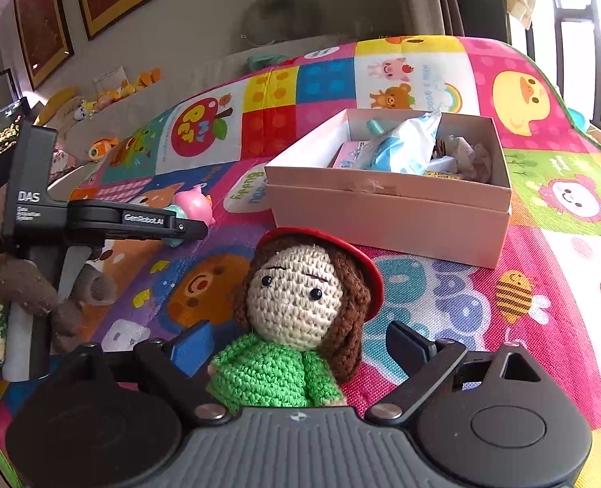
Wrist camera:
By how much does the camera's distance to the mat at [534, 271] exceed its distance to the crochet doll at [294, 315]? Tell me briefly.
Around 5 centimetres deeper.
From this vantage point, how far off is the spot at [504, 199]? Answer in a sentence.
Its depth is about 16 centimetres.
How far into the scene is the spot at [267, 210], counting from the camera? Tell me briefly.
32 centimetres.
Which of these is closer to the viewer: the spot at [326, 330] or the spot at [508, 91]? Tell me briefly.
The spot at [326, 330], by the look of it.
